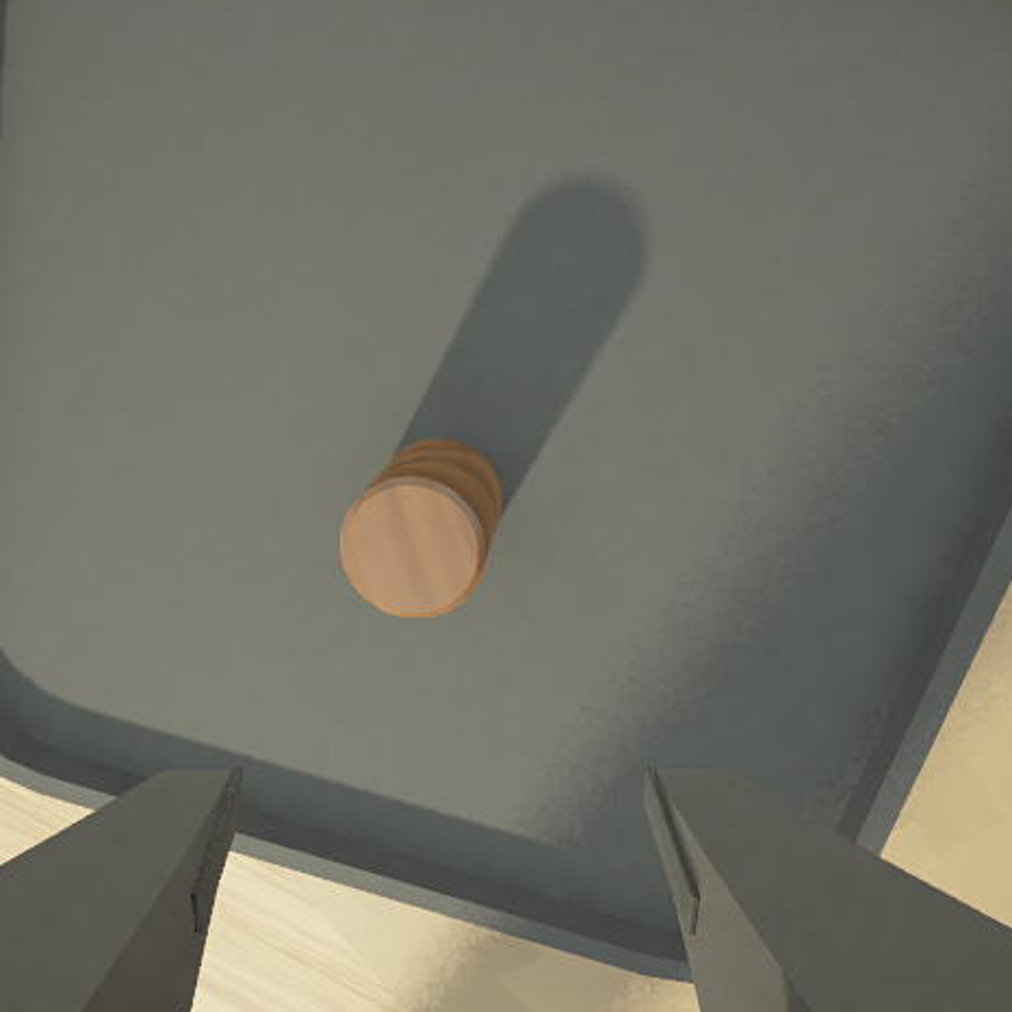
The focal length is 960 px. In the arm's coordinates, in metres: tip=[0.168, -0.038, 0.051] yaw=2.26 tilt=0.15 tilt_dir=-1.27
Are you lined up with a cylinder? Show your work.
Cylinder: pixel (423, 529)
Going straight down, the gripper lands at: (521, 481)
Offset right in the picture ≈ -0.016 m
Offset up in the picture ≈ 0.001 m
Picture right, in the arm's axes = (cos(yaw), sin(yaw)) = (cos(2.26), sin(2.26)) = (-0.636, 0.772)
Picture up, in the arm's axes = (-sin(yaw), cos(yaw)) = (-0.772, -0.636)
Move = offset right * picture right + offset up * picture up = -0.016 * (-0.636, 0.772) + 0.001 * (-0.772, -0.636) = (0.009, -0.013) m
Goal = tip + move = (0.168, -0.038) + (0.009, -0.013) = (0.177, -0.051) m
Length of the move = sqrt(0.009^2 + (-0.013)^2) = 0.016 m
Lined up (within 0.02 m)? 0.016 < 0.02, so yes
